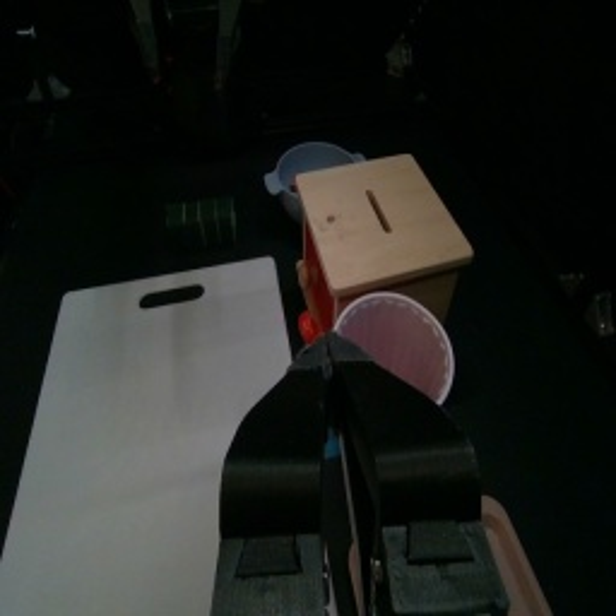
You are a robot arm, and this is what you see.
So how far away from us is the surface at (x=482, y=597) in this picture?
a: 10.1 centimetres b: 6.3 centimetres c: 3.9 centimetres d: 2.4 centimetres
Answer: b
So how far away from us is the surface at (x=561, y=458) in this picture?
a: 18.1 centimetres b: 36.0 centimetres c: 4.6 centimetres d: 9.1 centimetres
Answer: b
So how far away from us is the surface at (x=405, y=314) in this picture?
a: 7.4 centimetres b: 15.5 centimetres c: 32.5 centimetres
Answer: c
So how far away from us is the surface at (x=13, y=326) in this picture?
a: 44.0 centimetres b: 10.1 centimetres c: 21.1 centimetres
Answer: a
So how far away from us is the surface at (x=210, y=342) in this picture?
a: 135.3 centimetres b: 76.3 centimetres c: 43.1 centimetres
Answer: c
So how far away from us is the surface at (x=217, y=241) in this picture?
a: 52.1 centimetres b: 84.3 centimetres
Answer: a
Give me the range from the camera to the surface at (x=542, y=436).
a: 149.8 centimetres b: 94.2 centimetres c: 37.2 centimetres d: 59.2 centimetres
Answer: c
